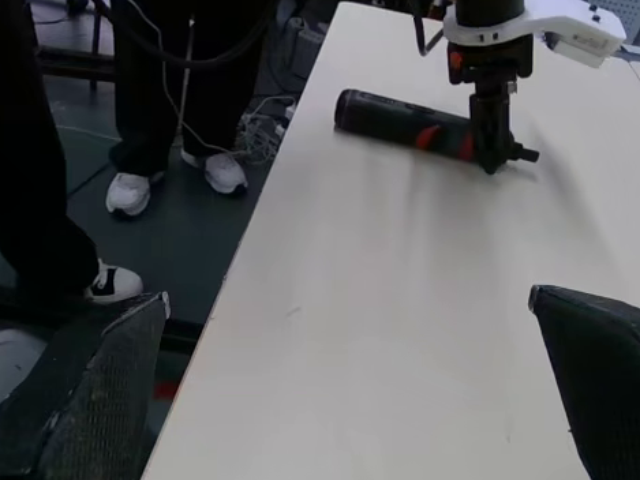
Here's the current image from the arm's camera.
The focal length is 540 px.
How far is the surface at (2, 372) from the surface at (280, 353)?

22.8 cm.

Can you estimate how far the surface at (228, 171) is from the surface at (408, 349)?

130.1 cm.

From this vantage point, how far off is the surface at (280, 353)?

28.5 cm.

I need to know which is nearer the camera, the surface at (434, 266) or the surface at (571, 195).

The surface at (434, 266).

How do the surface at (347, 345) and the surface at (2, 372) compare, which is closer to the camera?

The surface at (347, 345).

